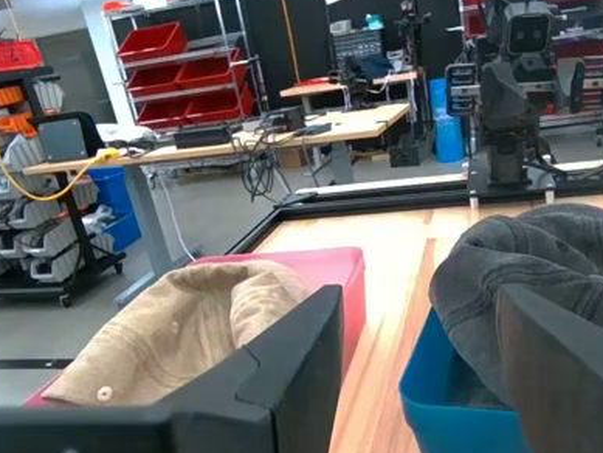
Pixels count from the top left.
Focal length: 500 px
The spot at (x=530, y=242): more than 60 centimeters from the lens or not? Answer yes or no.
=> no
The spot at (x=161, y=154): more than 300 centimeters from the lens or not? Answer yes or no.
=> no
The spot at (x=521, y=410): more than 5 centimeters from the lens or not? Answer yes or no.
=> yes
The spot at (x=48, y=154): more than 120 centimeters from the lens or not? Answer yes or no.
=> yes
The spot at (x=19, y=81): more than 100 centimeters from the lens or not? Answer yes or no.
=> yes
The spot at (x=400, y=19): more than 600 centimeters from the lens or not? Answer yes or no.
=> no
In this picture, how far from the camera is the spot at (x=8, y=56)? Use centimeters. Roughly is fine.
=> 269 centimeters
